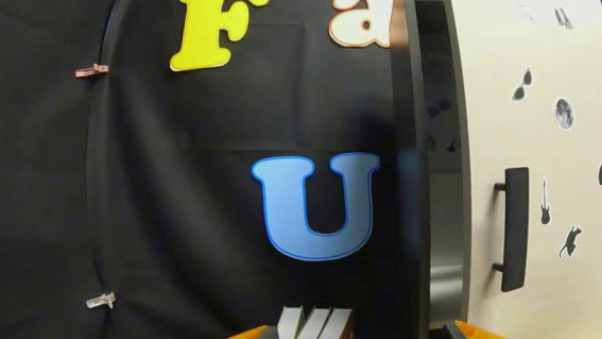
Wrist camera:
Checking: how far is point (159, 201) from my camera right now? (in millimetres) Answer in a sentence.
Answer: The z-distance from the camera to point (159, 201) is 833 mm.
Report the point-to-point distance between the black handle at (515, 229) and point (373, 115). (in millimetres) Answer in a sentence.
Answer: The Euclidean distance from the black handle at (515, 229) to point (373, 115) measures 587 mm.
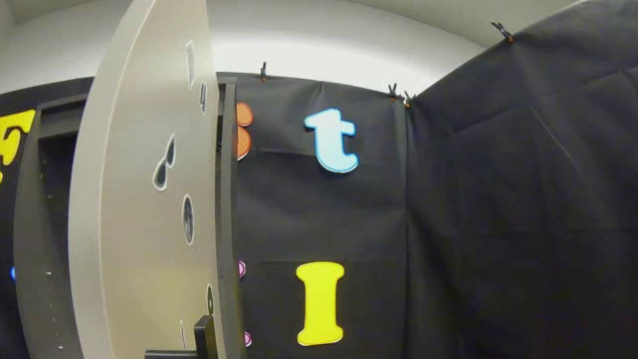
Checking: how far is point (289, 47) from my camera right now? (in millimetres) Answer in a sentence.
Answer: The z-distance from the camera to point (289, 47) is 1208 mm.
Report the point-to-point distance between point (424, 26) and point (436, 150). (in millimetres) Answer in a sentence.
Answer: The Euclidean distance from point (424, 26) to point (436, 150) measures 1072 mm.
